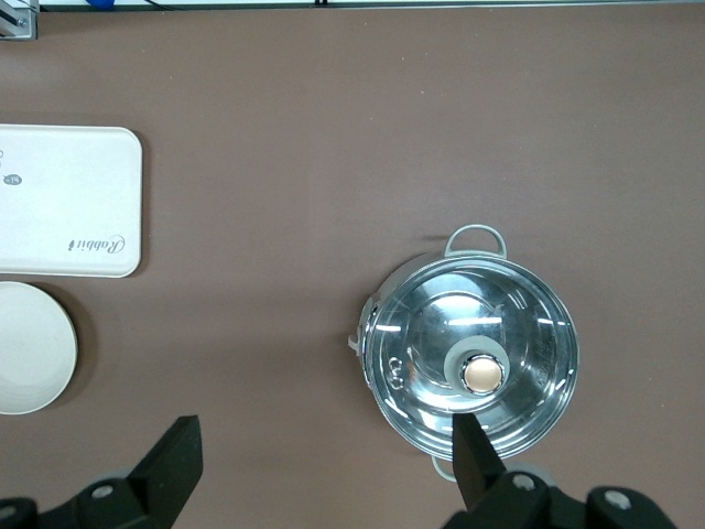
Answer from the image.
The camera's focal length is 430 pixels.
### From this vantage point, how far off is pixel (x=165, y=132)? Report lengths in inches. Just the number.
24.5

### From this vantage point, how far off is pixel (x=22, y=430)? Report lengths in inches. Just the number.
25.9

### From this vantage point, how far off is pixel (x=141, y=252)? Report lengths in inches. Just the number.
25.0

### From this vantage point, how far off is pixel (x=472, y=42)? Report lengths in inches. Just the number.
23.5

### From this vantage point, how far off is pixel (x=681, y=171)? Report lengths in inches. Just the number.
23.4

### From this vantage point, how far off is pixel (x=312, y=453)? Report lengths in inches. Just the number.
25.2

